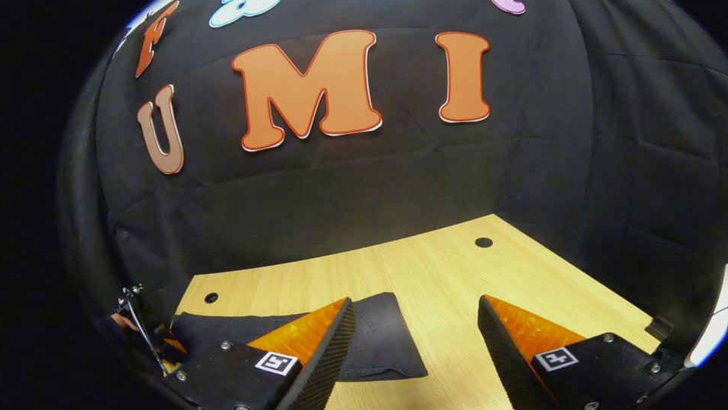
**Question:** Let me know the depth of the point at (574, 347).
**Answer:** It's about 5.2 centimeters away.

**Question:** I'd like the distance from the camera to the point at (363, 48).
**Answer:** About 48.3 centimeters from the camera.

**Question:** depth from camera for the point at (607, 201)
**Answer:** Its depth is about 59.0 centimeters.

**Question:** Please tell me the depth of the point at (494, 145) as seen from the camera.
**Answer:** I'd estimate 65.9 centimeters.

